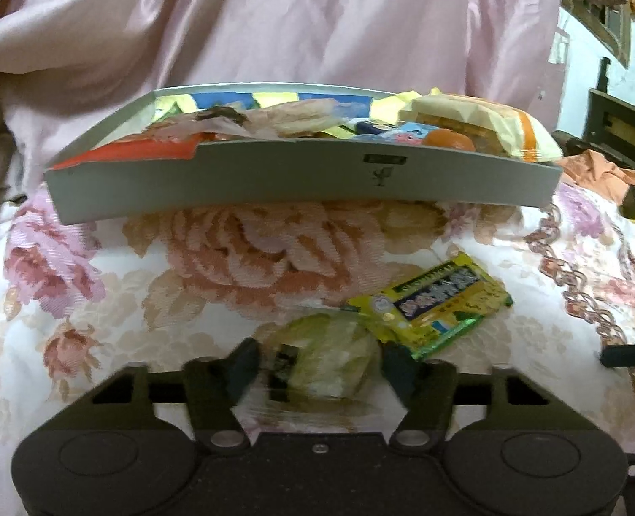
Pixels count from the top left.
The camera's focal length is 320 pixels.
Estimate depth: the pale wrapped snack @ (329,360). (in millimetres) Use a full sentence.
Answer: From where the picture was taken, the pale wrapped snack @ (329,360) is about 133 mm away.
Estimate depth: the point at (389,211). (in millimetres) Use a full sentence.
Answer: From where the picture was taken, the point at (389,211) is about 213 mm away.
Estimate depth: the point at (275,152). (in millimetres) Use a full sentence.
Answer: From where the picture was taken, the point at (275,152) is about 139 mm away.
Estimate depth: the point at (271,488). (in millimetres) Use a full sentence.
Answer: From where the picture was taken, the point at (271,488) is about 45 mm away.
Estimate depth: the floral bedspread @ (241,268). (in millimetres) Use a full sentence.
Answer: From where the picture was taken, the floral bedspread @ (241,268) is about 196 mm away.
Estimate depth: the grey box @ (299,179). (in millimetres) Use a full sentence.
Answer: From where the picture was taken, the grey box @ (299,179) is about 151 mm away.
